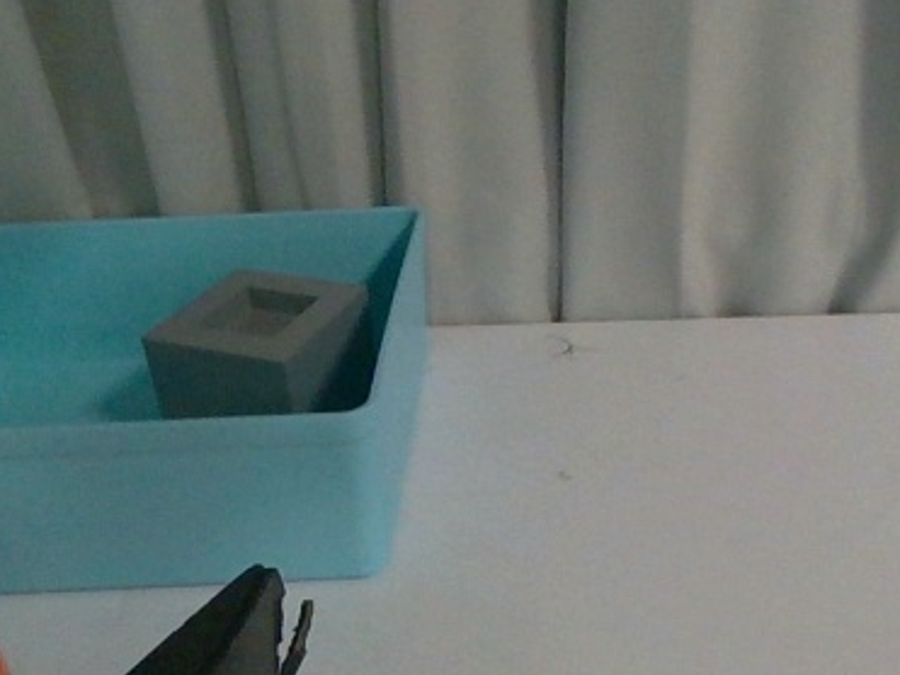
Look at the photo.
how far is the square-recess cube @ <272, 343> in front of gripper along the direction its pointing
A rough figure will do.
14 inches
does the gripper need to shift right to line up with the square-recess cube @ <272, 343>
No
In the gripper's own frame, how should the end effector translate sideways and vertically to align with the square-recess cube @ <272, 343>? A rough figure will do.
6 inches to the left; 7 inches down
